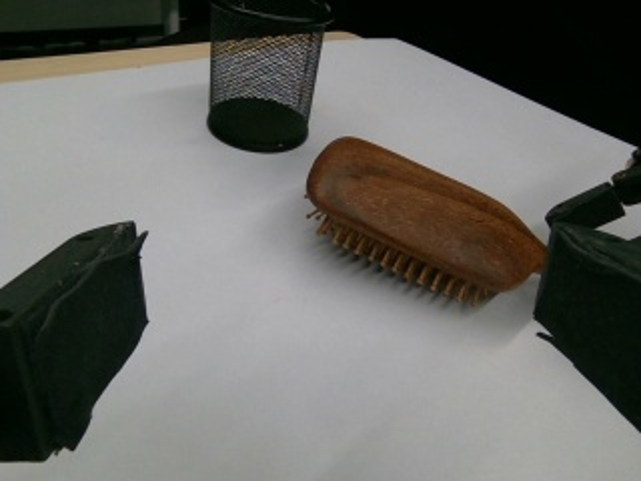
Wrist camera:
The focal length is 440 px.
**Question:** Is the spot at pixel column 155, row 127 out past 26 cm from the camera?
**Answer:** yes

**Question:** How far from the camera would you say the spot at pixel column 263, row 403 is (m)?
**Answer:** 0.184 m

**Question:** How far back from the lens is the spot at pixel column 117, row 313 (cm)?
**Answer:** 8.5 cm

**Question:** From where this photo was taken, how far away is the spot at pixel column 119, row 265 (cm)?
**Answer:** 8.5 cm

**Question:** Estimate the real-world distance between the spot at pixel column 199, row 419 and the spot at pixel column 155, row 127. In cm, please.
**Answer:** 24.2 cm

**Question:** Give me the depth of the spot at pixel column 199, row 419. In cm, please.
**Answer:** 17.4 cm

